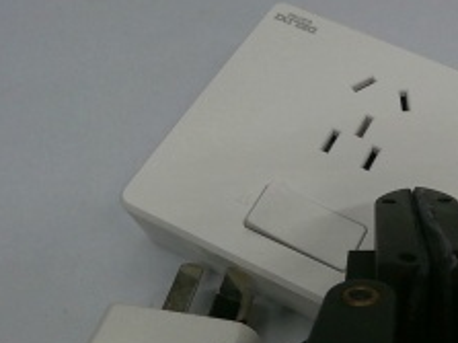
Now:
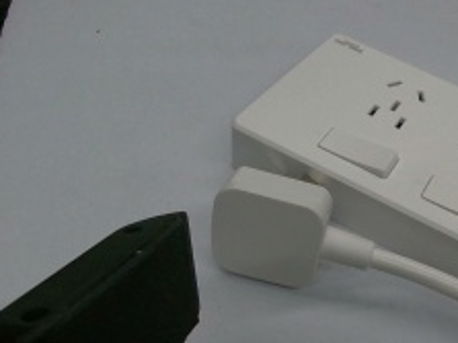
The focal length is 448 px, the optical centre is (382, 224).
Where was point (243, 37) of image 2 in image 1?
[163, 12]
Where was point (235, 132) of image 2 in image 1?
[128, 211]
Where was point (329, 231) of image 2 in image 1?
out of view
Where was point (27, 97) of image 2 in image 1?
out of view
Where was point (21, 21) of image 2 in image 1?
out of view
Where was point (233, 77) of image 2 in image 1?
[150, 82]
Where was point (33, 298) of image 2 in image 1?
on the gripper
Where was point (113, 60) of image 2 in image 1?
out of view
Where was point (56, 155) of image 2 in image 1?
out of view
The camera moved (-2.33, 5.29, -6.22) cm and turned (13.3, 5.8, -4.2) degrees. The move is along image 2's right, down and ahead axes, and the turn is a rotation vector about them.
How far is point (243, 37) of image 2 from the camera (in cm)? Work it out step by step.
Match in image 1: (163, 12)
Lens distortion: small
With the camera's turn undone = (163, 12) rotated by (-13.3, -5.8, 4.2) degrees = (137, 105)
Disparity in x = 137 - 243 = -106 px
Pixels from centre = 137 - 382 = -245 px
Depth = (focal length * move right - pixels from centre * move ahead) / disparity = (448 * (-2.33) - (-245) * (-6.22)) / (-106) = (-1043.84 - 1523.9) / (-106) = -2567.74 / (-106) = 24.2 cm
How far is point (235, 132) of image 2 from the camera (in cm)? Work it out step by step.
Match in image 1: (128, 211)
Lens distortion: small
With the camera's turn undone = (128, 211) rotated by (-13.3, -5.8, 4.2) degrees = (57, 297)
Disparity in x = 57 - 235 = -178 px
Pixels from centre = 57 - 382 = -325 px
Depth = (focal length * move right - pixels from centre * move ahead) / disparity = (448 * (-2.33) - (-325) * (-6.22)) / (-178) = (-1043.84 - 2021.5) / (-178) = -3065.34 / (-178) = 17.2 cm
